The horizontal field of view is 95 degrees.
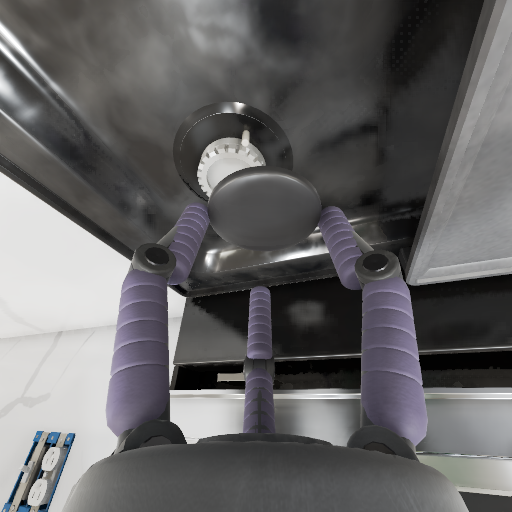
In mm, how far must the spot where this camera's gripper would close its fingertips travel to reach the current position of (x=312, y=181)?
116

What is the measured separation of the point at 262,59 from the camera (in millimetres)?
140

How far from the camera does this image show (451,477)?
164mm

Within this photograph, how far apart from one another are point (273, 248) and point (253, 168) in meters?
0.052

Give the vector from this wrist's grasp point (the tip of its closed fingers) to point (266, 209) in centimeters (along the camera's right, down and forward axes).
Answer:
(0.1, -2.2, -2.0)

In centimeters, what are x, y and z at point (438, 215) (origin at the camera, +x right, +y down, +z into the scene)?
(12.1, -2.7, 15.4)

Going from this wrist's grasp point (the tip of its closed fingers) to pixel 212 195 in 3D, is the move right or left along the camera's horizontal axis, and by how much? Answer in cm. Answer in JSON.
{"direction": "left", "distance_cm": 2.4}

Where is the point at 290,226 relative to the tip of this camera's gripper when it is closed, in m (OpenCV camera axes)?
(0.014, -0.015, -0.010)

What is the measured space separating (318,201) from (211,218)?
5.3cm

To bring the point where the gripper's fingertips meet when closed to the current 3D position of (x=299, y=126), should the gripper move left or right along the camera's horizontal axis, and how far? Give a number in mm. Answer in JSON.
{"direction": "right", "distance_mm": 29}

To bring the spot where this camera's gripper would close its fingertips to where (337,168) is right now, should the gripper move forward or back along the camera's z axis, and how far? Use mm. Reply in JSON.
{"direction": "forward", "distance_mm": 70}

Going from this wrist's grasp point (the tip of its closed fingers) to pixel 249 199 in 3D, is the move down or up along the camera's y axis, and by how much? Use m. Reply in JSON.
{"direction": "up", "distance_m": 0.025}

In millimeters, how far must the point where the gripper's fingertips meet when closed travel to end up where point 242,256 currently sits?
159

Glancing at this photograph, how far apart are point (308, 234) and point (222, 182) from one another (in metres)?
0.054

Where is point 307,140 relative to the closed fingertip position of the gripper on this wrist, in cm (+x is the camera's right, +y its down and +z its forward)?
(3.6, -8.9, 5.1)

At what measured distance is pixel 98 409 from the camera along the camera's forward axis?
1.334ft

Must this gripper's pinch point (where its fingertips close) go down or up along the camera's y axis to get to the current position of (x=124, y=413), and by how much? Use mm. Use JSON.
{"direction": "down", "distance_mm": 34}

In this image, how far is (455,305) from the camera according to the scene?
9.20 inches

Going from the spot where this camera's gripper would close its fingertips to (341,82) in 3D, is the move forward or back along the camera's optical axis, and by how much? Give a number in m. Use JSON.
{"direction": "forward", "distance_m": 0.019}

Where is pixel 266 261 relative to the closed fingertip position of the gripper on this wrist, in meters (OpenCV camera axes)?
(0.009, 0.007, 0.149)
